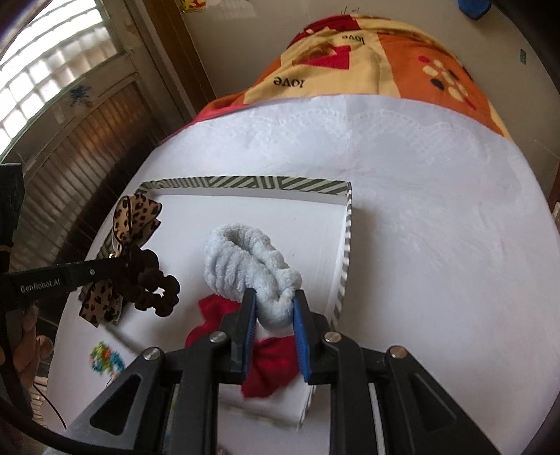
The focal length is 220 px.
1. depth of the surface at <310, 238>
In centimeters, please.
22.3
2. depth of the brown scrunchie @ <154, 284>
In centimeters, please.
17.4
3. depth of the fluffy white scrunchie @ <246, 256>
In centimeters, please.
13.2
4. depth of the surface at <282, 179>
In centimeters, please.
23.7
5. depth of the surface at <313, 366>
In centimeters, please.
6.5
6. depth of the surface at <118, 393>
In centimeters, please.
3.9
